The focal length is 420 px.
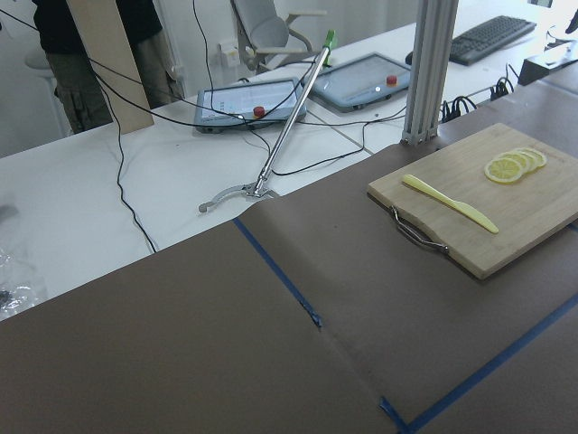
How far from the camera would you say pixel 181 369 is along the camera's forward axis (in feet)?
1.62

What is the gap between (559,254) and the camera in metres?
0.58

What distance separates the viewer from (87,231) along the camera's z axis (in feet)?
2.78

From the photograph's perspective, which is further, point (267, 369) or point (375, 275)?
point (375, 275)

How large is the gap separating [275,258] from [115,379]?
25.6 centimetres

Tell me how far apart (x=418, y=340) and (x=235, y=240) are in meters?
0.30

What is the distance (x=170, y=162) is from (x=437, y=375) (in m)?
0.78

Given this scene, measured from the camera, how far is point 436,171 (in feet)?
2.33

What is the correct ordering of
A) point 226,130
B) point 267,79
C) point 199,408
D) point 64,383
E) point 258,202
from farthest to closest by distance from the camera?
point 267,79
point 226,130
point 258,202
point 64,383
point 199,408

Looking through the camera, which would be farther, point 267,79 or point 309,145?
point 267,79

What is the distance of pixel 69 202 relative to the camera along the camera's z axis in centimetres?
92.5

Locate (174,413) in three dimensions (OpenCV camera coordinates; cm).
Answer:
(-12.4, 21.0, 45.5)

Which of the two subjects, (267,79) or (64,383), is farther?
(267,79)

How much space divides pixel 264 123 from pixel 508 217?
649 millimetres

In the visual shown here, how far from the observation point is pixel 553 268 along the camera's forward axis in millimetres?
563

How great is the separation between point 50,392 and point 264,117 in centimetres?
77.6

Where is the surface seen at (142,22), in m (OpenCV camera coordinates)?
(-0.476, -0.639, 1.358)

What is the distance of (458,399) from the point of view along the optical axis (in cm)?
44.4

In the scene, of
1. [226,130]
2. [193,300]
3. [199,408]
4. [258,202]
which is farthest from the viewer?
[226,130]

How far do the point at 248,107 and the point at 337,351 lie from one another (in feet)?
2.60

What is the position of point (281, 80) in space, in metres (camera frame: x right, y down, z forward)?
(-0.024, -0.409, 1.233)

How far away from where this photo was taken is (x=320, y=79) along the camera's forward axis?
1.23m

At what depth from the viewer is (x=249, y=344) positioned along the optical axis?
1.674 feet
